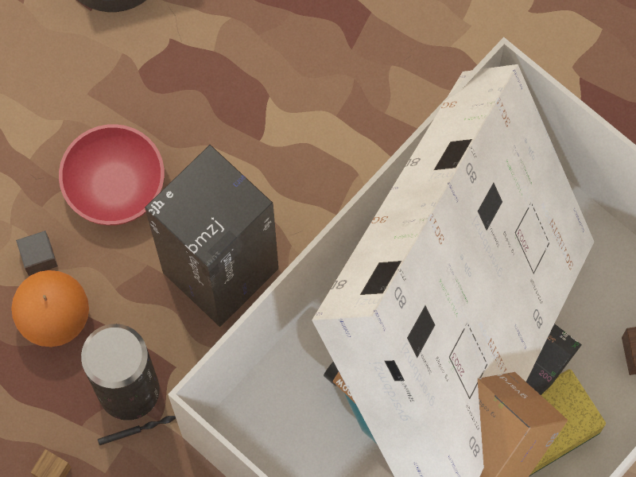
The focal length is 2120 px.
| width of the block at (36, 253) | 0.03 m |
| estimated depth of the block at (36, 253) | 1.83 m |
